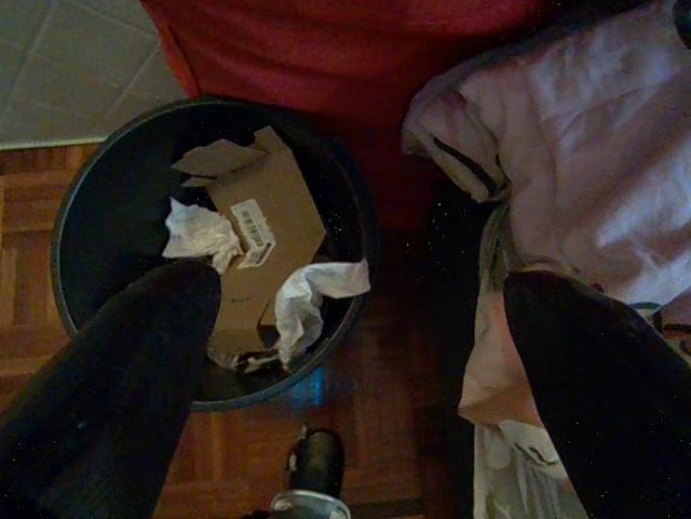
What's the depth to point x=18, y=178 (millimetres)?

666 mm

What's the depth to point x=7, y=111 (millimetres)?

575 mm

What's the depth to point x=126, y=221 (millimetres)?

441 mm

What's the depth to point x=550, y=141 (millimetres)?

274 mm

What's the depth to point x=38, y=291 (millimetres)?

645 mm

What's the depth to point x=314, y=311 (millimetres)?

367 mm

